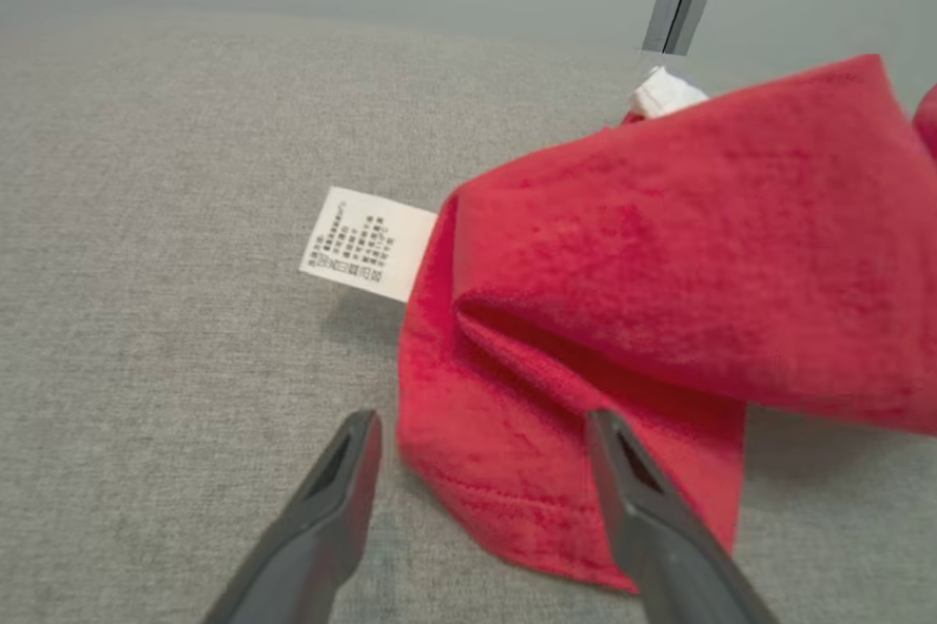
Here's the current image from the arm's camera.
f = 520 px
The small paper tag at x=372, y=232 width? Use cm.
3.1 centimetres
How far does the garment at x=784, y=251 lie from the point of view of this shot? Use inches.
4.3 inches
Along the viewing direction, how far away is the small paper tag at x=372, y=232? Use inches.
5.5 inches
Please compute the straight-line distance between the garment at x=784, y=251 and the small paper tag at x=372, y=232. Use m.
0.101 metres
